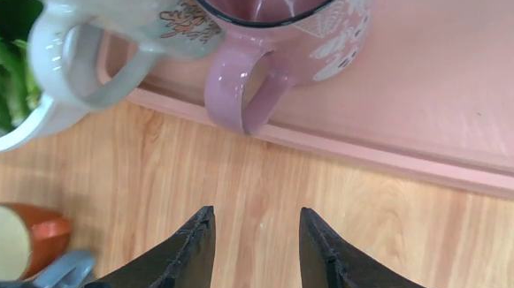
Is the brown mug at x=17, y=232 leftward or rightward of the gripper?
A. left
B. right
A. left

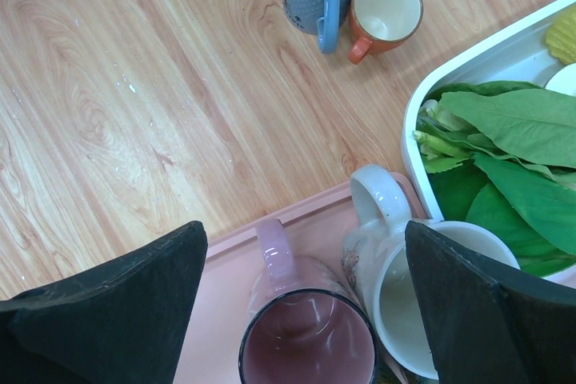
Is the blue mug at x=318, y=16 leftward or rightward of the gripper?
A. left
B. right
B. right

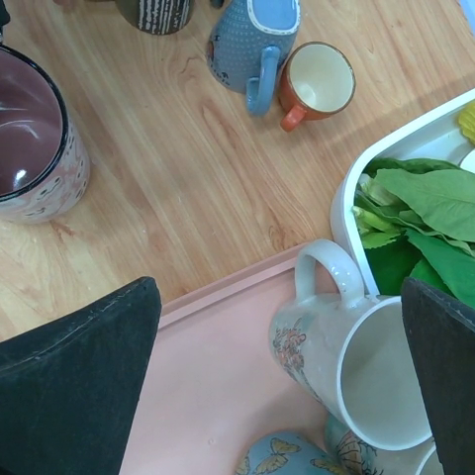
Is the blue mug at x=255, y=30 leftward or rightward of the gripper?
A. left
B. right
A. left

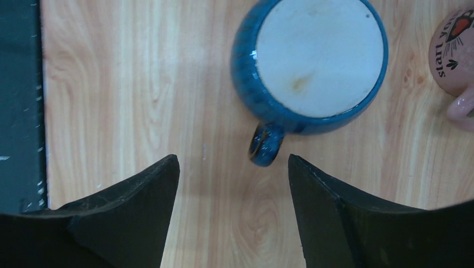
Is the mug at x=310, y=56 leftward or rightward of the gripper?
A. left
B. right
B. right

